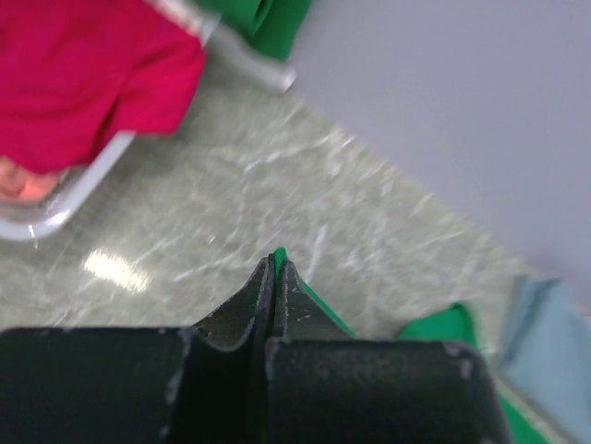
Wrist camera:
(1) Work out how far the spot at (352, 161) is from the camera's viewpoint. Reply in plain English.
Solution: Relative to the camera, the spot at (352, 161) sits at a depth of 59.3 centimeters.
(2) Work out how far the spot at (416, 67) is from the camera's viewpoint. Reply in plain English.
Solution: Relative to the camera, the spot at (416, 67) sits at a depth of 46.0 centimeters.
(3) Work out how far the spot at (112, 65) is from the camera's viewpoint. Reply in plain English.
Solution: Relative to the camera, the spot at (112, 65) sits at a depth of 35.9 centimeters.
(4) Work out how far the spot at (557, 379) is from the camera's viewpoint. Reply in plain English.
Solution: Relative to the camera, the spot at (557, 379) sits at a depth of 64.4 centimeters.
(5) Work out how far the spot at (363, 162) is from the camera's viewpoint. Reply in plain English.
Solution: Relative to the camera, the spot at (363, 162) sits at a depth of 60.2 centimeters.
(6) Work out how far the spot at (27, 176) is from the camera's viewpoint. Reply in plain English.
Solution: Relative to the camera, the spot at (27, 176) sits at a depth of 35.9 centimeters.
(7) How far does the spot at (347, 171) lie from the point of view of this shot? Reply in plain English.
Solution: The z-distance from the camera to the spot at (347, 171) is 58.4 centimeters.
